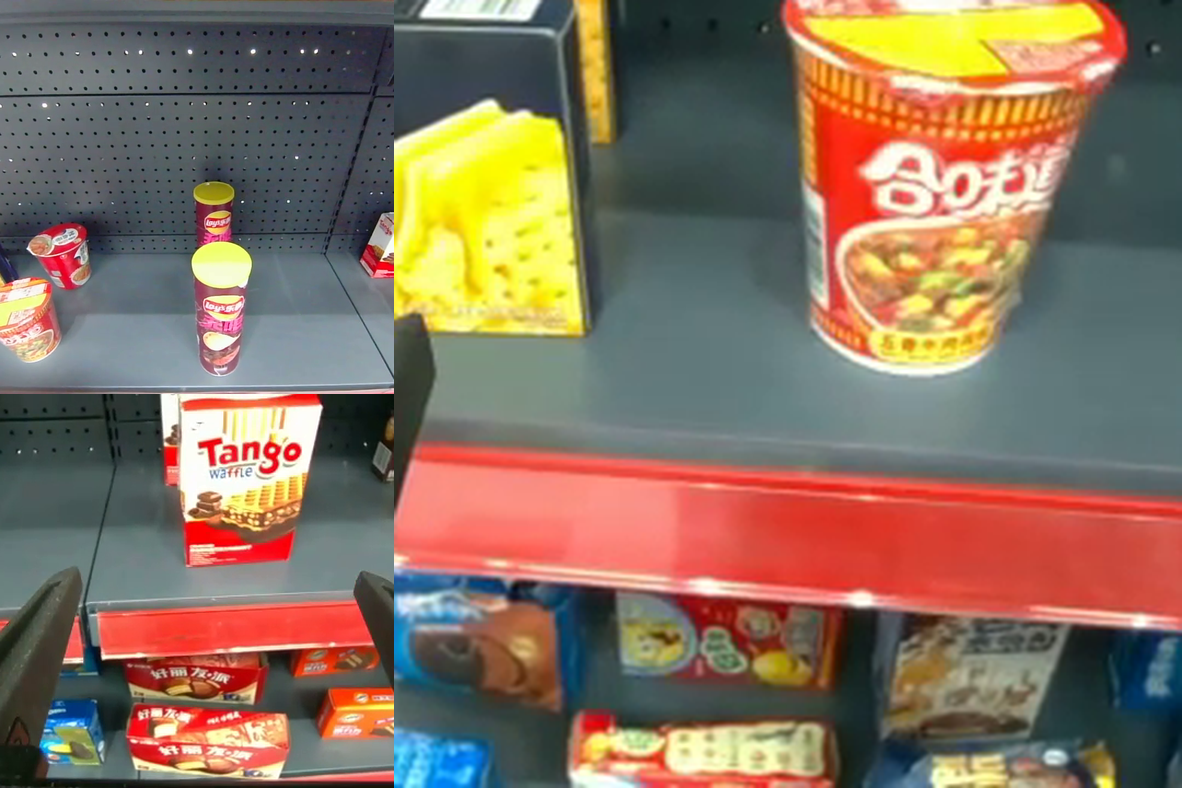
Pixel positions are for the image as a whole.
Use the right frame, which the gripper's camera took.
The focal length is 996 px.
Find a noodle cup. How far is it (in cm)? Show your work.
Location: (949, 156)
Endpoints: (802, 178), (1072, 153)
Span in the image = √((1072 - 802)² + (178 - 153)²) = 271 px
Actual span ≈ 7.3 cm
Distance = focal length × actual span / span in the image = 996 × 7.3 / 271 = 26.8 cm
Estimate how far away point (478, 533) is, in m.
0.295
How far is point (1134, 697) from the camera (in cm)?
65.0
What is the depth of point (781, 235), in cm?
36.2
